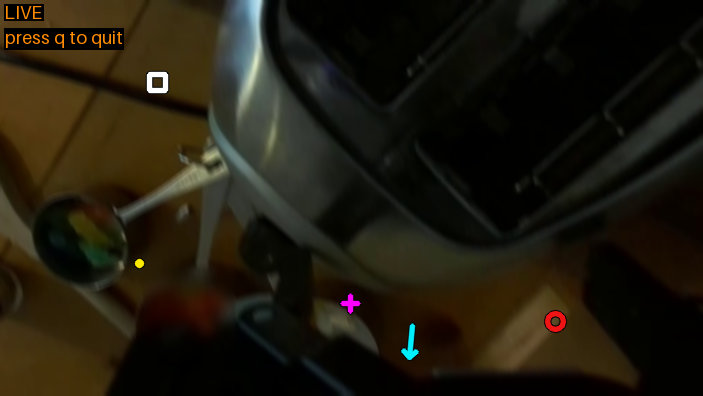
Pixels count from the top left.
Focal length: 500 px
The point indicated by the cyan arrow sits 0.354 meters from the camera.
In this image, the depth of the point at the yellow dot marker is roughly 0.346 meters.
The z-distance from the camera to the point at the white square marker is 0.313 meters.
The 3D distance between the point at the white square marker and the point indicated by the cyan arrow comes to 0.248 meters.
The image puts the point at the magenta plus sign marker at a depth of 0.333 meters.
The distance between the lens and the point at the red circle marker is 0.315 meters.
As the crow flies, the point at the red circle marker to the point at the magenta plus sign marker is 0.131 meters.
